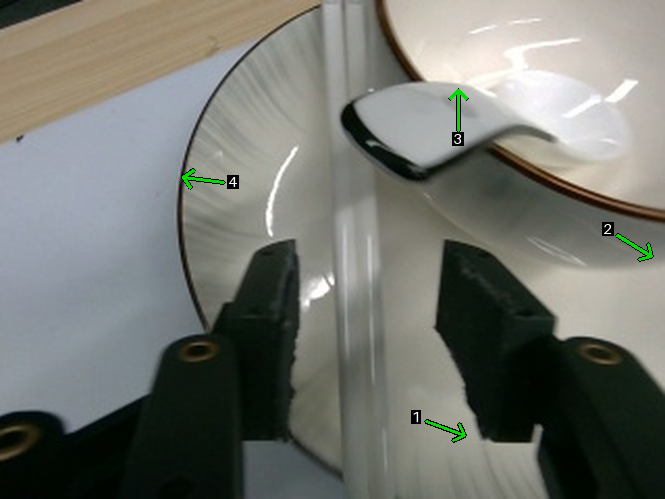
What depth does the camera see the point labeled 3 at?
about 7.9 centimetres

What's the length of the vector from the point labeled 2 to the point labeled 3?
about 5.8 centimetres

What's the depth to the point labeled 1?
about 12.1 centimetres

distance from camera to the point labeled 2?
about 9.6 centimetres

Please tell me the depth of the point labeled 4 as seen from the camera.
about 12.9 centimetres

